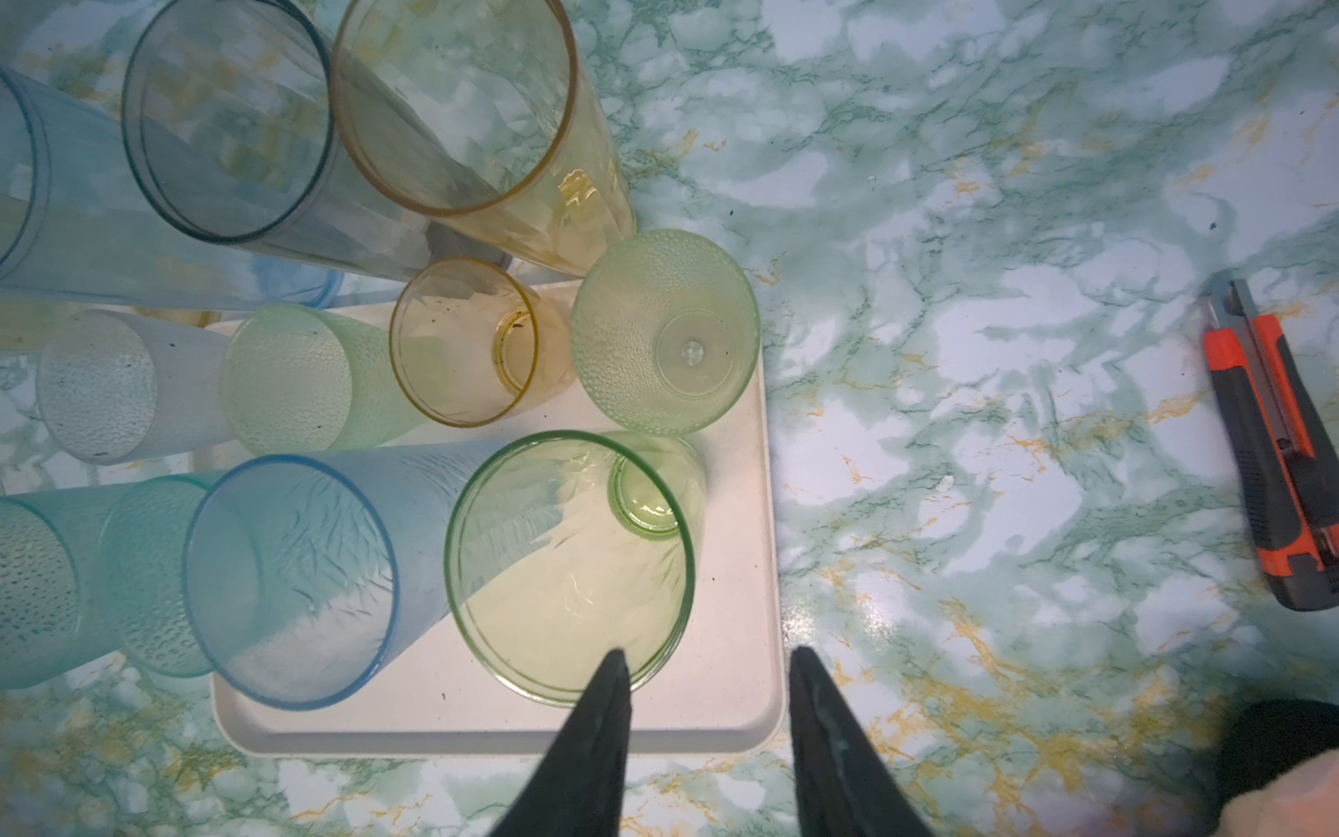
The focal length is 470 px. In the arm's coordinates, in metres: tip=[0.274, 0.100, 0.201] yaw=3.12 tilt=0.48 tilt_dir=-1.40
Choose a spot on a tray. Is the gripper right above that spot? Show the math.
Tray: at (434, 707)
Spot straight below the gripper: (732, 497)
Error right in the picture ≈ -0.197 m
Error up in the picture ≈ -0.133 m
Picture right, in the arm's axes = (cos(yaw), sin(yaw)) = (cos(3.12), sin(3.12)) = (-1.000, 0.022)
Picture up, in the arm's axes = (-sin(yaw), cos(yaw)) = (-0.022, -1.000)
Move = error right × picture right + error up × picture up = -0.197 × (-1.000, 0.022) + (-0.133) × (-0.022, -1.000) = (0.200, 0.129) m
New position = tip + move = (0.274, 0.100) + (0.200, 0.129) = (0.474, 0.229) m
Distance to move = √(0.200² + 0.129²) = 0.238 m
Lined up (within 0.02 m)? 0.238 ≥ 0.02, so no
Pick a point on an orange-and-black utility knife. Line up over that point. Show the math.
Orange-and-black utility knife: at (1257, 434)
Spot straight below the gripper: (732, 497)
Error right in the picture ≈ 0.272 m
Error up in the picture ≈ 0.037 m
Picture right, in the arm's axes = (cos(yaw), sin(yaw)) = (cos(3.12), sin(3.12)) = (-1.000, 0.022)
Picture up, in the arm's axes = (-sin(yaw), cos(yaw)) = (-0.022, -1.000)
Move = error right × picture right + error up × picture up = 0.272 × (-1.000, 0.022) + 0.037 × (-0.022, -1.000) = (-0.273, -0.031) m
New position = tip + move = (0.274, 0.100) + (-0.273, -0.031) = (0.001, 0.069) m
Distance to move = √((-0.273)² + (-0.031)²) = 0.275 m
Lined up already (within 0.02 m)? 0.275 ≥ 0.02, so no
